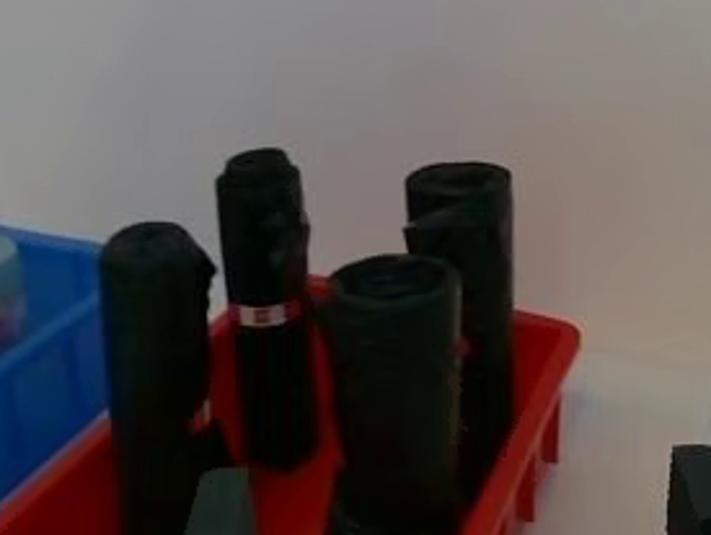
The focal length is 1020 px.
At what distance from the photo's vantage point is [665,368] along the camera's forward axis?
0.603m

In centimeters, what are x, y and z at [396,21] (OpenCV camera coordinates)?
(2.4, -14.4, 58.6)

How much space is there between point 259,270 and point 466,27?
0.198 meters

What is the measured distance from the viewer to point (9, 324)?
1.900ft

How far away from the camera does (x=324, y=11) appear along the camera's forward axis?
604mm

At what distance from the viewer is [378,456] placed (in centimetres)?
37.5

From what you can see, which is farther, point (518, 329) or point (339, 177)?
point (339, 177)

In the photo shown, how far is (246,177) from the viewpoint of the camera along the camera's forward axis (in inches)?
18.21

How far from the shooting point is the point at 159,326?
0.387 m

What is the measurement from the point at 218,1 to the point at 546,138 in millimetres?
224

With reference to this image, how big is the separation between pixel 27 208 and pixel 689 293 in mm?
488

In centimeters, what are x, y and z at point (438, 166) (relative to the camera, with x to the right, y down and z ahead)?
(3.7, -4.5, 45.3)

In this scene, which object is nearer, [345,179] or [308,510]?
[308,510]

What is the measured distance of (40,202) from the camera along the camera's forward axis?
0.776 meters

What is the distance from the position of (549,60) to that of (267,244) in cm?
20.0

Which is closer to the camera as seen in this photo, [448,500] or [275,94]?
[448,500]

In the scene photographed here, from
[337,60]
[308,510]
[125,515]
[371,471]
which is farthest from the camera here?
[337,60]

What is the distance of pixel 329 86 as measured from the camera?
0.625 m

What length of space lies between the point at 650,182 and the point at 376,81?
0.568ft

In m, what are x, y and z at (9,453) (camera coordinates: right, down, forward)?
(-0.167, 0.089, 0.518)

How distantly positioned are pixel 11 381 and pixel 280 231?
15.4 centimetres

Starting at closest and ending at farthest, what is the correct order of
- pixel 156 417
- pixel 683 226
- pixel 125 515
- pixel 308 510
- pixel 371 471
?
pixel 371 471 < pixel 156 417 < pixel 125 515 < pixel 308 510 < pixel 683 226

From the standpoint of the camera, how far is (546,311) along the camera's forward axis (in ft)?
2.059
